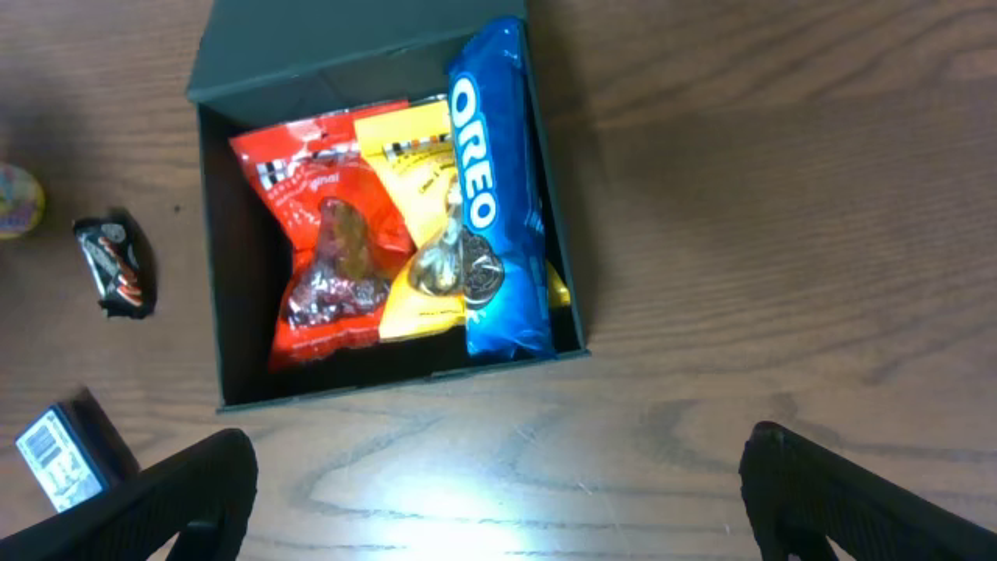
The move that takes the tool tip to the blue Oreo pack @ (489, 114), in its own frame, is 0.003 m to the left, 0.040 m up and 0.197 m forward.
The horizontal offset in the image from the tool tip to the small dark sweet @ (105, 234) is 0.276 m to the left.
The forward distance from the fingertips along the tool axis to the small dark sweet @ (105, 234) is 0.260 m.
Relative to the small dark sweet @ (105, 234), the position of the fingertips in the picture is lower.
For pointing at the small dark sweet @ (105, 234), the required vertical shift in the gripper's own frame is down.
